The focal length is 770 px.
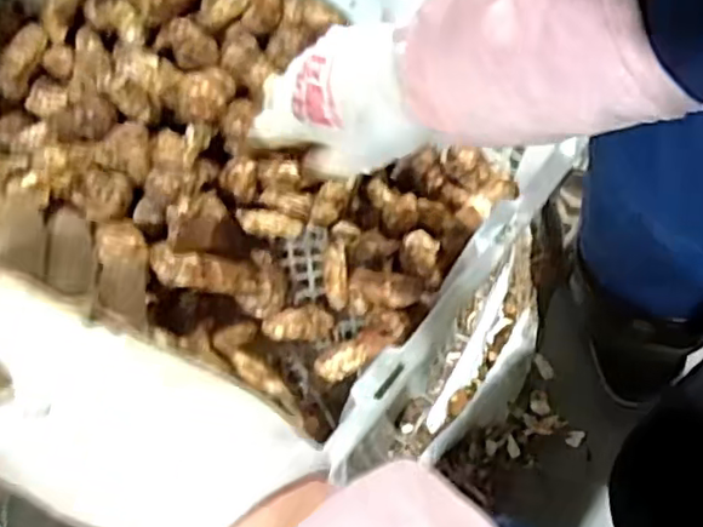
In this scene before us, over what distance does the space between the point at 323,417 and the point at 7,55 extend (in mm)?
384

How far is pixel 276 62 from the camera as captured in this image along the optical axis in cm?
61.2

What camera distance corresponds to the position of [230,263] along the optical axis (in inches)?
22.57

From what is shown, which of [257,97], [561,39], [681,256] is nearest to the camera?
[561,39]

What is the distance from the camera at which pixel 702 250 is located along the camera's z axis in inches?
17.01

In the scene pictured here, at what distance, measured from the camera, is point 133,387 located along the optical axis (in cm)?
24.2

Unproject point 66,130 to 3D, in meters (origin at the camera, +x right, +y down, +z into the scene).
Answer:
(-0.229, -0.107, 0.636)

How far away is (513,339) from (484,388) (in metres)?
0.063

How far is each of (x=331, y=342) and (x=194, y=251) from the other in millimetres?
131

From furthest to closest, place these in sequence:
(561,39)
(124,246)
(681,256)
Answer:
(124,246), (681,256), (561,39)

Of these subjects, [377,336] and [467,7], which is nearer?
[467,7]

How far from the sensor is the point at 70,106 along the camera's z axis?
0.649 m

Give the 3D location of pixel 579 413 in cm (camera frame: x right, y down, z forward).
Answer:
(24.6, 16.2, 81.5)

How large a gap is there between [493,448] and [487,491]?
44 mm

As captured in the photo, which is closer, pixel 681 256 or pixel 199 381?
pixel 199 381

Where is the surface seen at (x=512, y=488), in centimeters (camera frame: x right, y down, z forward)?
(17.0, 23.8, 80.1)

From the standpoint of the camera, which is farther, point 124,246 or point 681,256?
point 124,246

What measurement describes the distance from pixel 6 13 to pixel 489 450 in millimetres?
603

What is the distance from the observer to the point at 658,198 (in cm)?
43.5

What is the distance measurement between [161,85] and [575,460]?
553 millimetres

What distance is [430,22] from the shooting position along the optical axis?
383 millimetres

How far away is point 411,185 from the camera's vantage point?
612 millimetres

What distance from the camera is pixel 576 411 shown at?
819 mm
